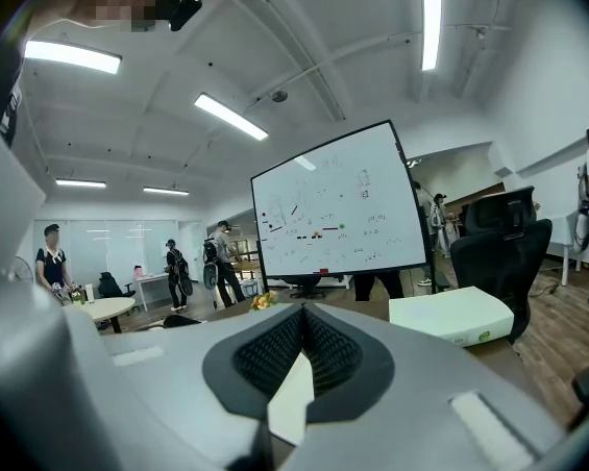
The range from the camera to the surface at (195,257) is 532.5cm.
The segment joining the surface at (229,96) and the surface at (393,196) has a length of 298.8cm.
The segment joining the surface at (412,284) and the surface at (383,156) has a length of 236.0cm.
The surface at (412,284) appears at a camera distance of 215.2cm.
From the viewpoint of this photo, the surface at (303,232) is 110.3cm away.
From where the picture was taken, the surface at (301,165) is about 108.3cm away.
